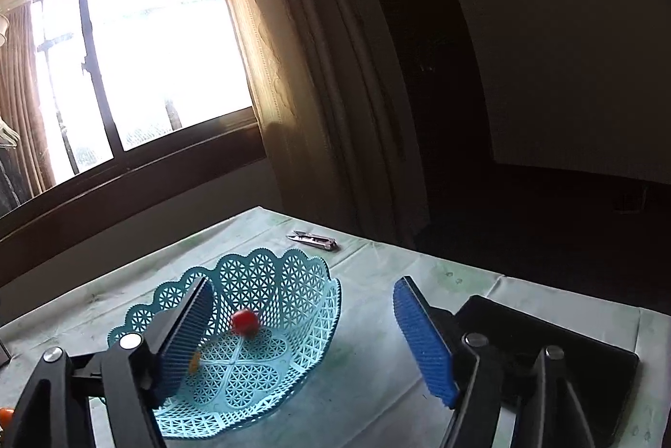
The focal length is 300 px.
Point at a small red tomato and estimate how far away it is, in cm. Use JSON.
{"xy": [244, 321], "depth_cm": 26.2}
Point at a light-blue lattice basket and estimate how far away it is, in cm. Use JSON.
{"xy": [304, 298], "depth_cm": 25.4}
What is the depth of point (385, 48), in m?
1.179
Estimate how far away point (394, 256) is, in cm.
31.9
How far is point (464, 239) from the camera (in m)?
1.374
